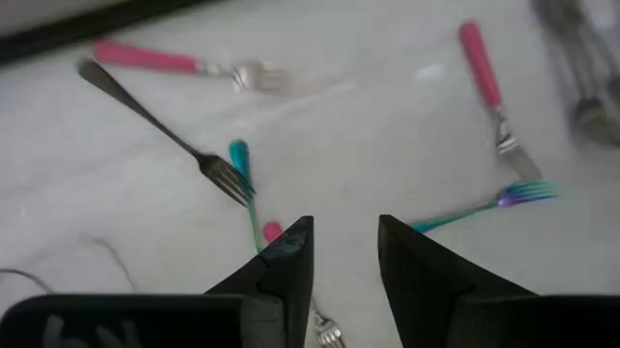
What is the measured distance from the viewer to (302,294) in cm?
8.3

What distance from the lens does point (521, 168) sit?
37.1 cm

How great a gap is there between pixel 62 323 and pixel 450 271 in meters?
0.07

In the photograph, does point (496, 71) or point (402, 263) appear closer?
point (402, 263)

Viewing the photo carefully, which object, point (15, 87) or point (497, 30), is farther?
point (497, 30)

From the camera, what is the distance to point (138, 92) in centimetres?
30.6

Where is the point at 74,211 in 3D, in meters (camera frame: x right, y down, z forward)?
(-0.240, 0.034, 0.313)

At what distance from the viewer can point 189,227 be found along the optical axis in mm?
330

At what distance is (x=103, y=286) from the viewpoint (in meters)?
0.33

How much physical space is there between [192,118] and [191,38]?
78 millimetres

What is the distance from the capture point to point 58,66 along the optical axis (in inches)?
11.56

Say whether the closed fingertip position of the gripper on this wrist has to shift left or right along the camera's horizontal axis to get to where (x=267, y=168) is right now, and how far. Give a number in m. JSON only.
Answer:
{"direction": "left", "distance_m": 0.057}

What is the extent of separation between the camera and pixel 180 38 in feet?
1.00

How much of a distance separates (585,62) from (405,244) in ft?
1.43

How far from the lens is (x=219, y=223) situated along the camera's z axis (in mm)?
334

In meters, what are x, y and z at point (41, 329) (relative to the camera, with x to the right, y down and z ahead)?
(-0.031, 0.018, 0.036)

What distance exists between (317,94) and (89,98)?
0.22 m

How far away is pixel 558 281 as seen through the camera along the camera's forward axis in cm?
39.9

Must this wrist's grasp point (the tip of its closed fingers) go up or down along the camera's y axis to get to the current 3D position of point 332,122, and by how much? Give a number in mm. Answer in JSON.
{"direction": "up", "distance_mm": 78}

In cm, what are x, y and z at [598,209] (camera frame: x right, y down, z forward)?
(36.2, 4.1, 39.3)

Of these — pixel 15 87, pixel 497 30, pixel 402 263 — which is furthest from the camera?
pixel 497 30

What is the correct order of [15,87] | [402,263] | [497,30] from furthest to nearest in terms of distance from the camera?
[497,30] → [15,87] → [402,263]

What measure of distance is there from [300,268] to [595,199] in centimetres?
47.7

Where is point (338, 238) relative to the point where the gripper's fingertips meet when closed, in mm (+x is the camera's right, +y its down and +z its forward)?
(19, 50, 244)

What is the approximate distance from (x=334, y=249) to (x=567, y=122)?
31.7 cm

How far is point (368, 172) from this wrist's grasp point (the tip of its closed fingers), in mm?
245

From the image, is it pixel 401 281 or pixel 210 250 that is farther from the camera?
pixel 210 250
